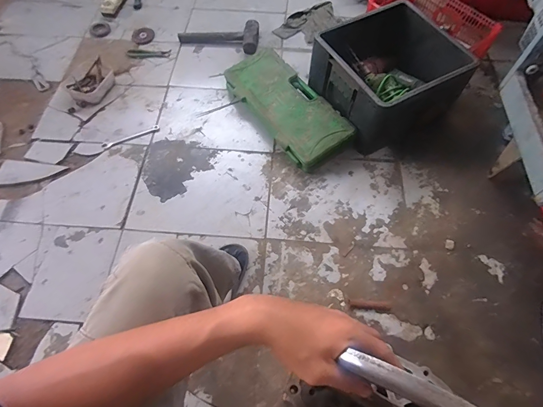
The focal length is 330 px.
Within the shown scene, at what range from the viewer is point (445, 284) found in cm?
87.0

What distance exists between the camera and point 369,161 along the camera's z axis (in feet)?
3.47

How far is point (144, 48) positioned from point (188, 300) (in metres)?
1.28

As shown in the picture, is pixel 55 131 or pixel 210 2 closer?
pixel 55 131

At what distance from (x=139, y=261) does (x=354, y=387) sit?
25.8 centimetres

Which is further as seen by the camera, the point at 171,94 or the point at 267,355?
the point at 171,94

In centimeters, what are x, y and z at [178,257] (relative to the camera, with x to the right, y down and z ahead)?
(-11.0, 6.3, 39.2)

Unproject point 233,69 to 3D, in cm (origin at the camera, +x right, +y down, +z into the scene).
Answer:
(-13.3, -46.8, 115.8)

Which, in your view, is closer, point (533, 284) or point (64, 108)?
point (533, 284)

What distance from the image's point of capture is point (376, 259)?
90.6 centimetres

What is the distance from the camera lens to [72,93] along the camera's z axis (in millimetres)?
1172

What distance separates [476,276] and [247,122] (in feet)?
2.71

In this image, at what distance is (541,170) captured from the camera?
775 millimetres

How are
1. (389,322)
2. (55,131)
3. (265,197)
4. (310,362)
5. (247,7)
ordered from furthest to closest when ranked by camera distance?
(247,7)
(55,131)
(265,197)
(389,322)
(310,362)

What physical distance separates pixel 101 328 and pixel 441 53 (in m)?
1.17

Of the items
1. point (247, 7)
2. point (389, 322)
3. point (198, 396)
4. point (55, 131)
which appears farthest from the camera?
point (247, 7)

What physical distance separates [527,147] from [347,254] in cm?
52.0

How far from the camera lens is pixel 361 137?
1008 millimetres

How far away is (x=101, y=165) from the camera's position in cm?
104.8

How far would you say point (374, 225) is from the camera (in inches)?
37.52

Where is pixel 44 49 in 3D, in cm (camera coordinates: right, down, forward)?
(-91.9, -62.5, 134.3)

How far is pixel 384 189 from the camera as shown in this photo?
3.322 ft

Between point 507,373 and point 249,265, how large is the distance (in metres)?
0.67
